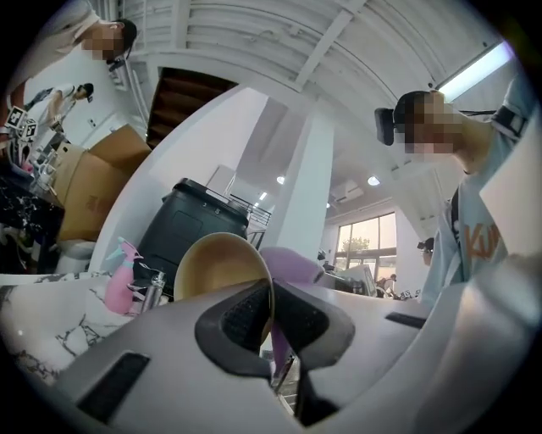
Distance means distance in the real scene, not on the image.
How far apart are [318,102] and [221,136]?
1.126 m

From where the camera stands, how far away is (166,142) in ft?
2.033

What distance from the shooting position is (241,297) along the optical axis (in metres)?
0.074

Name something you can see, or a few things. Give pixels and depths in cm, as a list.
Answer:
- tan bowl (215, 272): 12.6 cm

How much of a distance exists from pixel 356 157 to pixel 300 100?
3.293 feet

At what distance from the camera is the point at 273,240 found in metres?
0.517

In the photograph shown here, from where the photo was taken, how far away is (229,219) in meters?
0.725

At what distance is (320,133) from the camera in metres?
0.823

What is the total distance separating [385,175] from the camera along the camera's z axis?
4.633ft

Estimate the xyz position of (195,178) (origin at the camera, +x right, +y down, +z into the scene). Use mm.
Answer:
(-779, -401, 1201)

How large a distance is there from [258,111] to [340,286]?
3.092 metres

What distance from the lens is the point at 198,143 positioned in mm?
917

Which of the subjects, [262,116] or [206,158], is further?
[262,116]

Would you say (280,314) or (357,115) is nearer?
(280,314)

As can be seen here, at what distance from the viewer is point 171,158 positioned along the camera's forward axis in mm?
682

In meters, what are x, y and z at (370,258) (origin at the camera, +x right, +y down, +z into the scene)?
(4.072, 1.709, 4.280)

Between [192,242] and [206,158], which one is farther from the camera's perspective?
[206,158]

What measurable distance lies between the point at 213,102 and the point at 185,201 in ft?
3.073
